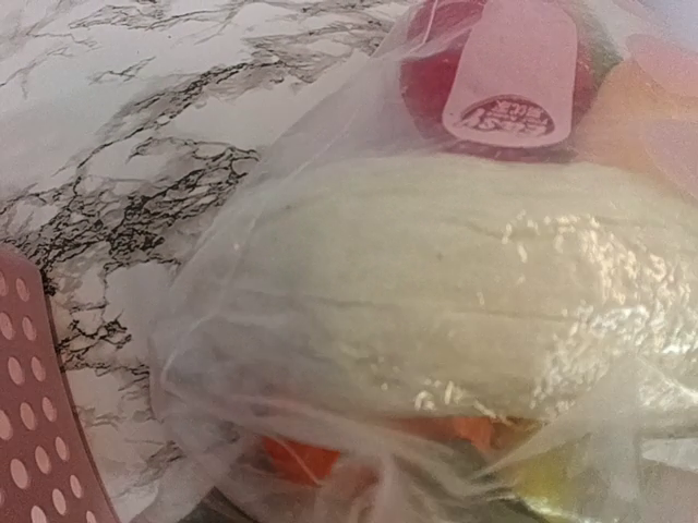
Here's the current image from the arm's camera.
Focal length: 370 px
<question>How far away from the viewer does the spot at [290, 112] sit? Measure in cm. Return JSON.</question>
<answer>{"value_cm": 16.6}</answer>
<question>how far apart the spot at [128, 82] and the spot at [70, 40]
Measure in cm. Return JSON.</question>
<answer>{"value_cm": 6.1}</answer>
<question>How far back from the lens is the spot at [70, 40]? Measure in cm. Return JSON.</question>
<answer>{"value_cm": 13.9}</answer>
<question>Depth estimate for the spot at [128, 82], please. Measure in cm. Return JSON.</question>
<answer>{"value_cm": 14.6}</answer>
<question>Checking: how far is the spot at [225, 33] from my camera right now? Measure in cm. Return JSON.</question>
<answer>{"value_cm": 16.5}</answer>
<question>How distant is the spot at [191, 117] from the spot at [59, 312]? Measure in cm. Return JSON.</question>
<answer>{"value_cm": 10.6}</answer>
